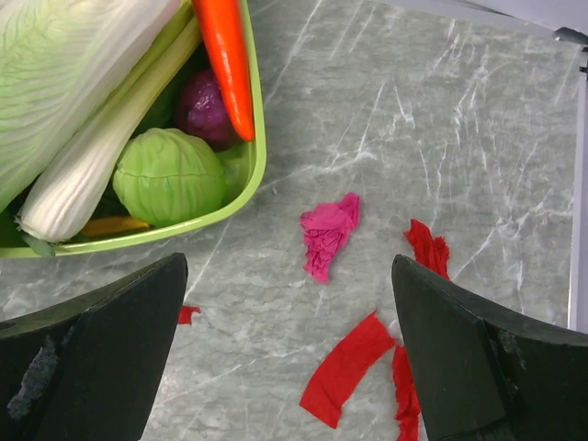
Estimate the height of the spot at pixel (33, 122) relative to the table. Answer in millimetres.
Around 142 mm
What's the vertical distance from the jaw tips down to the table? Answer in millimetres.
Around 232 mm
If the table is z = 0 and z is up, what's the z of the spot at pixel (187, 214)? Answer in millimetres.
Around 77 mm
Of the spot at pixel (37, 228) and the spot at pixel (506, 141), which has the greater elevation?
The spot at pixel (37, 228)
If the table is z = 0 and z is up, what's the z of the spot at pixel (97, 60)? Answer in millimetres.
Around 140 mm
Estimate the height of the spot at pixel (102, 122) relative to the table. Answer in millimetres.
Around 93 mm
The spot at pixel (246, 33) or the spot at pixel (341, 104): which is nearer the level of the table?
The spot at pixel (341, 104)
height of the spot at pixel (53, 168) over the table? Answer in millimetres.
Around 103 mm
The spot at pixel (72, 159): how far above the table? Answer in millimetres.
Around 100 mm
